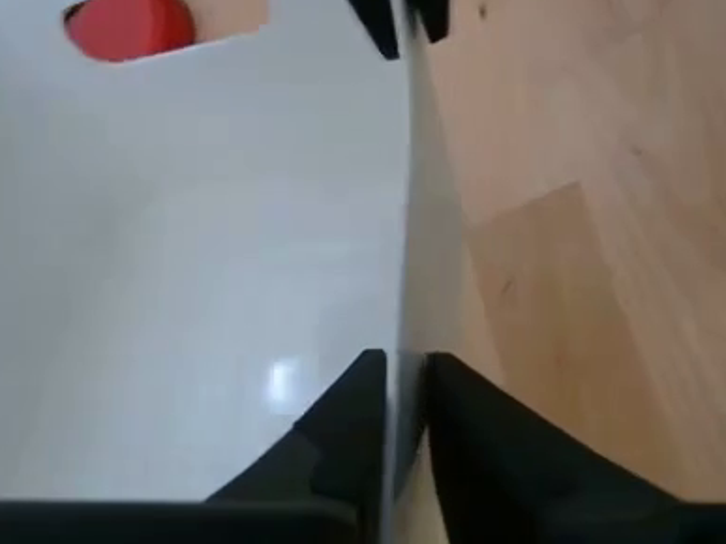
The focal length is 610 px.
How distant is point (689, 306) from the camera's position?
0.642 feet

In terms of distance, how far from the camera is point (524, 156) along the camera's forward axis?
0.786 ft

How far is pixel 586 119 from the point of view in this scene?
22.7cm

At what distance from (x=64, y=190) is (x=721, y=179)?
222mm

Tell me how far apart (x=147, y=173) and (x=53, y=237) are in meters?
0.04

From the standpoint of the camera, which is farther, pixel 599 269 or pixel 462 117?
pixel 462 117

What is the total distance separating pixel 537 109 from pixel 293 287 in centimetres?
12.2

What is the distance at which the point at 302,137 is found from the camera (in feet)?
0.65

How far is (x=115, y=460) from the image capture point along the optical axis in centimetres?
18.8

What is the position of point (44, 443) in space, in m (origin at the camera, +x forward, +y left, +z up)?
(0.196, 0.104, -0.056)

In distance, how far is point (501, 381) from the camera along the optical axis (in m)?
0.23

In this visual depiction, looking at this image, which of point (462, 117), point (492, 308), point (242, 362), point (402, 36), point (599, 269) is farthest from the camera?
point (462, 117)

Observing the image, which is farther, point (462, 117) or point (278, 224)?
point (462, 117)

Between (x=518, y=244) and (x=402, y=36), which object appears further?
(x=518, y=244)

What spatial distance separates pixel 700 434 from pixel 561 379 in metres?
0.05

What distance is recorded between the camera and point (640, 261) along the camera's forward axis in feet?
0.68

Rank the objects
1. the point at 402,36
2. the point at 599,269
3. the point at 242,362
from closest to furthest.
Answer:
the point at 402,36 < the point at 242,362 < the point at 599,269

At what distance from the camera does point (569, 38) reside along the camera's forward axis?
0.778ft

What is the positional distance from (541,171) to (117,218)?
16.0cm

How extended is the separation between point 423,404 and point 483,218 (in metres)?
0.16

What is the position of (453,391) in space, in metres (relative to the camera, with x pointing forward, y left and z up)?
(0.087, -0.013, -0.017)

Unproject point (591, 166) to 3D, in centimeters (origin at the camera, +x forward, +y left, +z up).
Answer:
(22.3, -8.3, 3.9)

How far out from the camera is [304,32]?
0.561 feet
